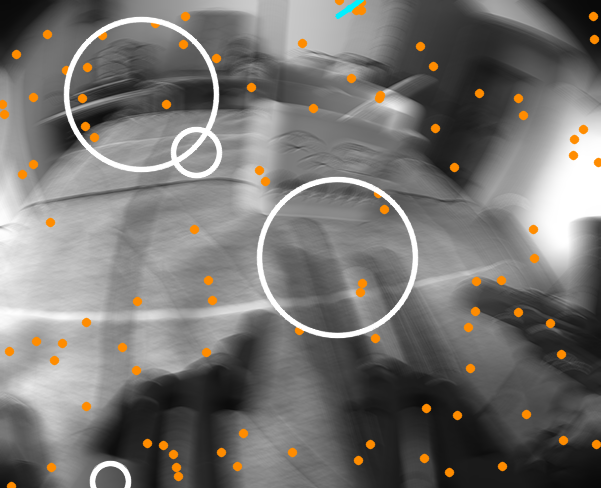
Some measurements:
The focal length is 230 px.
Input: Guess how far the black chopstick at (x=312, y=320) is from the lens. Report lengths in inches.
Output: approximately 6.1 inches
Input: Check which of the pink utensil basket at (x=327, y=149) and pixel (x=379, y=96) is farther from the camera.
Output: pixel (x=379, y=96)
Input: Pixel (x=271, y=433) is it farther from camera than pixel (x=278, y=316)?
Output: nope
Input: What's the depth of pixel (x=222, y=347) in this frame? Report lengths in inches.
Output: approximately 5.1 inches
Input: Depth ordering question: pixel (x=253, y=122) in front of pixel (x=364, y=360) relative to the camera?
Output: nope
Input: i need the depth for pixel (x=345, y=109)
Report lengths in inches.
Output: approximately 7.3 inches
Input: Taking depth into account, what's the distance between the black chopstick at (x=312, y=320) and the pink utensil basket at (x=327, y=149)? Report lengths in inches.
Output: approximately 5.3 inches
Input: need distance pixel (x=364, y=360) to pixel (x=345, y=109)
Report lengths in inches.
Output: approximately 8.4 inches
